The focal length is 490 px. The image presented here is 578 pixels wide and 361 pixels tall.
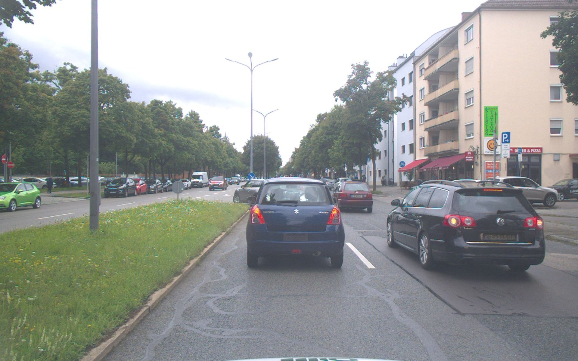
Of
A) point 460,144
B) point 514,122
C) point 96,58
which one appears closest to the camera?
point 96,58

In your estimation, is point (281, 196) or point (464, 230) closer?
point (464, 230)

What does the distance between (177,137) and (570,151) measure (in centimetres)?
4773

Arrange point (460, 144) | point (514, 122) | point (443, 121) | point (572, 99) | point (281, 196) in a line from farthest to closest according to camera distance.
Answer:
point (443, 121) > point (460, 144) > point (514, 122) > point (572, 99) > point (281, 196)

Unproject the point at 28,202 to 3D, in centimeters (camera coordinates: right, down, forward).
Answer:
(-1421, 125, 2607)

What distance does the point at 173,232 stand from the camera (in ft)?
35.3

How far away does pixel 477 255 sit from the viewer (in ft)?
22.4

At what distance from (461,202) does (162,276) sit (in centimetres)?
436

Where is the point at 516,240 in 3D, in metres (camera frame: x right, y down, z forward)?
(3.19, 0.86, 6.94)

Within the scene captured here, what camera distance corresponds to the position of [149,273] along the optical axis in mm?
6558

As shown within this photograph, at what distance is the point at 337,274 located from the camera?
25.2 feet

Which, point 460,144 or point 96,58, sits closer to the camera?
point 96,58

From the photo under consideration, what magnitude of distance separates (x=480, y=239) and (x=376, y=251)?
346 cm

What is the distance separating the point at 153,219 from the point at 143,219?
343 millimetres

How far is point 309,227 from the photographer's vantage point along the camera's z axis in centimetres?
787

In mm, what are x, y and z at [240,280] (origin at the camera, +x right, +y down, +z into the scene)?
(-864, 1590, 7859)

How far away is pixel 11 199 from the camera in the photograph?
2457 cm

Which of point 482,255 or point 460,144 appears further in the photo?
point 460,144

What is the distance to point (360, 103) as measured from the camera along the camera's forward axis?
1789 inches

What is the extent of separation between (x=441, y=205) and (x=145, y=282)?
4232 millimetres

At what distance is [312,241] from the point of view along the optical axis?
7.80 metres

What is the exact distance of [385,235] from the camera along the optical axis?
42.9 ft

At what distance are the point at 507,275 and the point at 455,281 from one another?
98cm
